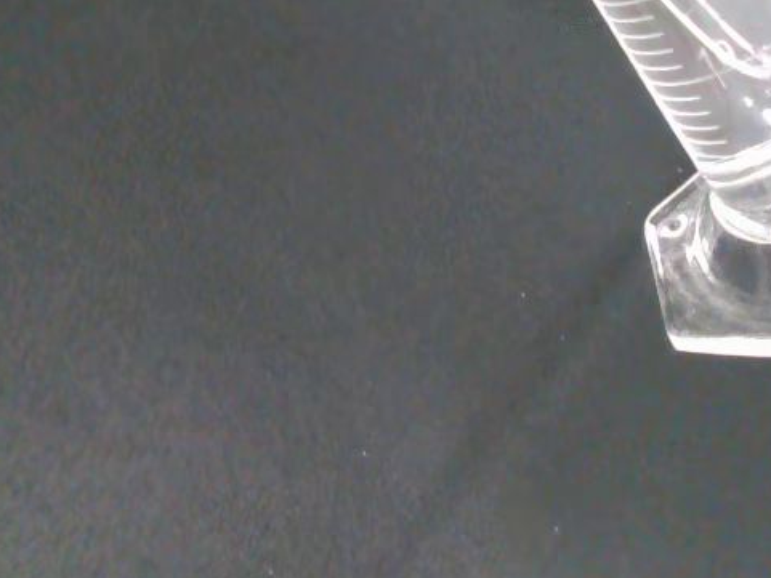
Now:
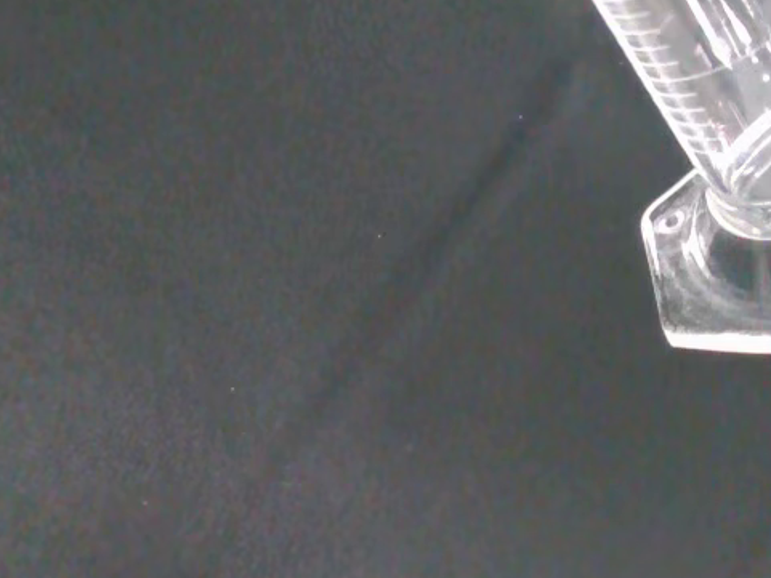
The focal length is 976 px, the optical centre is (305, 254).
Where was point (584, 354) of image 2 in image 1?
[756, 433]
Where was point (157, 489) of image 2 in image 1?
[284, 558]
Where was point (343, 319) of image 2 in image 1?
[484, 383]
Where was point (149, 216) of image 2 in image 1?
[281, 268]
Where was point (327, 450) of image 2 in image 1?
[466, 526]
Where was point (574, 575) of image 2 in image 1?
out of view
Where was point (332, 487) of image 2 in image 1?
[471, 568]
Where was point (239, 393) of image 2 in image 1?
[371, 458]
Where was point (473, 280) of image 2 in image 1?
[628, 346]
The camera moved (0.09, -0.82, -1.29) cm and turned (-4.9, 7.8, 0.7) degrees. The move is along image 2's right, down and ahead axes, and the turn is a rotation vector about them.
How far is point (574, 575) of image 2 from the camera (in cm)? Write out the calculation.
Same point in image 1: out of view, so can't triangulate
Estimated depth ≈ 37.8 cm
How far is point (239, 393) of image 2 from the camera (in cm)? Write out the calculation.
Same point in image 1: (371, 458)
Lens distortion: small
Corrected for the turn = (371, 458) rotated by (4.9, -7.8, -0.7) degrees = (240, 372)
Disparity in y = 372 - 393 = -21 px
Pixels from centre = 372 - 254 = 118 px
Depth = (focal length × move down - pixels from centre × move ahead) / disparity = (976 × (-0.82) - 118 × (-1.29)) / (-21) = (-800.32 - (-152.22)) / (-21) = -648.1 / (-21) = 30.9 cm
